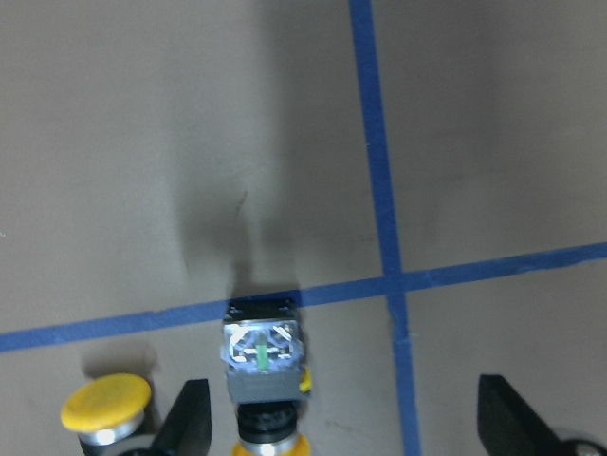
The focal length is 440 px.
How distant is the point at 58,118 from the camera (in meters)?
0.197

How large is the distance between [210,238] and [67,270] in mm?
70

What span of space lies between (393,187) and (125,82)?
5.18 inches

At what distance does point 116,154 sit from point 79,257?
5.3 cm

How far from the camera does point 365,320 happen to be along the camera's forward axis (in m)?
0.226

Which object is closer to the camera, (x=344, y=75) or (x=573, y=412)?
(x=344, y=75)

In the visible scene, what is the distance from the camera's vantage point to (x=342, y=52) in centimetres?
19.9

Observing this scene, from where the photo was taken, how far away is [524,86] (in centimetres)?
20.8

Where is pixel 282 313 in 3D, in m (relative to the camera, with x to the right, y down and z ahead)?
(-0.011, 0.039, 0.202)

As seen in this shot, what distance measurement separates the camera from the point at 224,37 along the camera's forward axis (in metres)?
0.194

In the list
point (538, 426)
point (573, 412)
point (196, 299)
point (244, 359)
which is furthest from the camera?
point (573, 412)

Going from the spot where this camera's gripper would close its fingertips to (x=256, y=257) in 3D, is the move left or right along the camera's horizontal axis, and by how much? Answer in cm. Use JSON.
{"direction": "left", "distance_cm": 3.7}

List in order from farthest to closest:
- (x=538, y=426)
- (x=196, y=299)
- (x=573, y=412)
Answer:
(x=573, y=412)
(x=196, y=299)
(x=538, y=426)

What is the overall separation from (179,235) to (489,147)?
0.155m

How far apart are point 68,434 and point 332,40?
23.7 cm

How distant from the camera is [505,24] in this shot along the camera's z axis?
0.660 feet

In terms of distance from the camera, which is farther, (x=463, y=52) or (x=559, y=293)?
(x=559, y=293)

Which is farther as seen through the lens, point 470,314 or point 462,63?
point 470,314

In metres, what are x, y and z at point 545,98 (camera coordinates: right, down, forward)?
(0.114, -0.063, 0.209)

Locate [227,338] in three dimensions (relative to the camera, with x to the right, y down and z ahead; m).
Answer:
(-0.035, 0.048, 0.195)

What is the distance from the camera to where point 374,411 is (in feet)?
0.778

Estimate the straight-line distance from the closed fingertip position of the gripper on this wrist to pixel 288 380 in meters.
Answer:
0.045

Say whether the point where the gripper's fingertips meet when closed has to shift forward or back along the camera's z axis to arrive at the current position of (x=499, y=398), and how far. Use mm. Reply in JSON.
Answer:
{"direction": "back", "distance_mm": 37}

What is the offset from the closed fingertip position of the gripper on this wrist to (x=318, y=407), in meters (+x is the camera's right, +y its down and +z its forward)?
(-0.006, 0.037, 0.075)

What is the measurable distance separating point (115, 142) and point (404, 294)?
15.7cm

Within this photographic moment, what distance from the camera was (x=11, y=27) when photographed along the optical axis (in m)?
0.188

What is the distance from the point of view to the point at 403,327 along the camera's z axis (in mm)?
228
